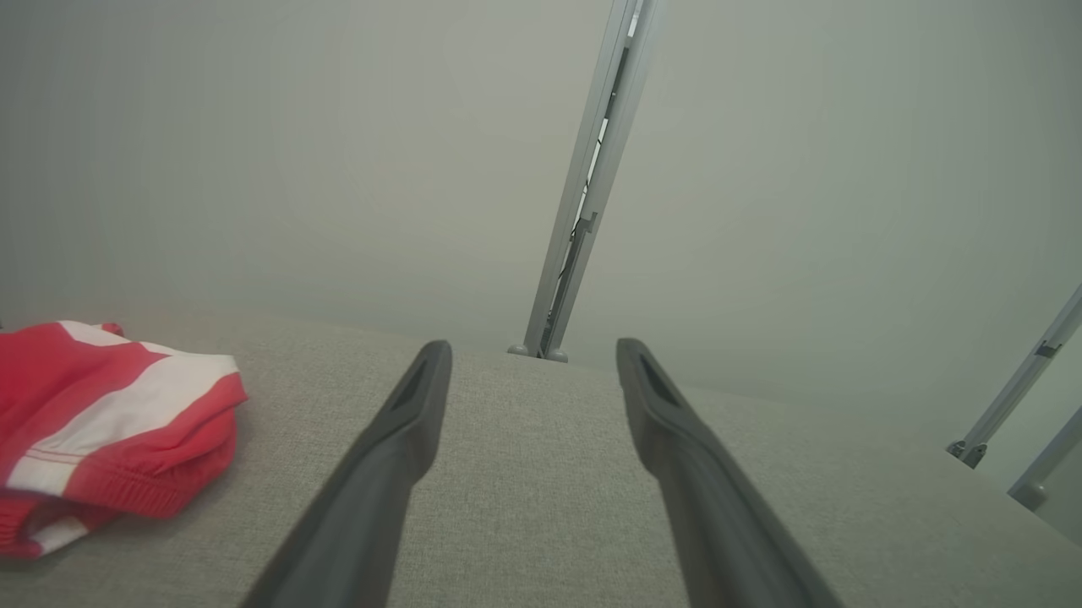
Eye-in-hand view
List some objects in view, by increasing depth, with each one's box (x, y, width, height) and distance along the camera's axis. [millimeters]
1. metal frame post: [508, 0, 128, 356], 605 mm
2. metal frame post: [509, 0, 158, 362], 752 mm

